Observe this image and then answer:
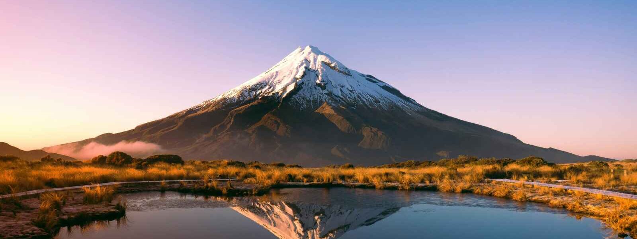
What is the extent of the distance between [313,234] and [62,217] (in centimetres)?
726

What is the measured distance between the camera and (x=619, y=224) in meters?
10.4

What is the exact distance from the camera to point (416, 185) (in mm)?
21297

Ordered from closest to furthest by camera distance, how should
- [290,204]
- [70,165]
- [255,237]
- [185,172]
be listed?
[255,237] < [290,204] < [185,172] < [70,165]

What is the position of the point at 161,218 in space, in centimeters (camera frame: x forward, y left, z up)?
(1219, 500, -313)

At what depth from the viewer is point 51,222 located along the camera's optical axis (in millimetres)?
10141

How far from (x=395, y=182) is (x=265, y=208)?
11.4m

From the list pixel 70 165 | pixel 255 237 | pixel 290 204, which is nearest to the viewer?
pixel 255 237

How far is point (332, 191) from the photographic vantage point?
20.0 metres

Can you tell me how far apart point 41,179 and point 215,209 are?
10107 millimetres

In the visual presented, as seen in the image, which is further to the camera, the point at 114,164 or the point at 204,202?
the point at 114,164

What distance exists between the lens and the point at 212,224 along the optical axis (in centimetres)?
1131

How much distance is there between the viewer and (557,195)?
15844mm

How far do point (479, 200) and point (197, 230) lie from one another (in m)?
11.7

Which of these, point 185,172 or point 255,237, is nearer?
point 255,237

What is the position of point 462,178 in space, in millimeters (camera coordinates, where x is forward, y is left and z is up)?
(24203, -9104, -3729)

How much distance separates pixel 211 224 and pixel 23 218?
4906 mm

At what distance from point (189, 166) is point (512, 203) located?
87.5ft

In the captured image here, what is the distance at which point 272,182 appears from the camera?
72.8 ft

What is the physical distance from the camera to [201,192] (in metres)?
18.6

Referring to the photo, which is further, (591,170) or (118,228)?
(591,170)

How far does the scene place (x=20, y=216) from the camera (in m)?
10.6

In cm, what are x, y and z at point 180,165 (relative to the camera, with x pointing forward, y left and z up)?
(3466, 1250, -412)
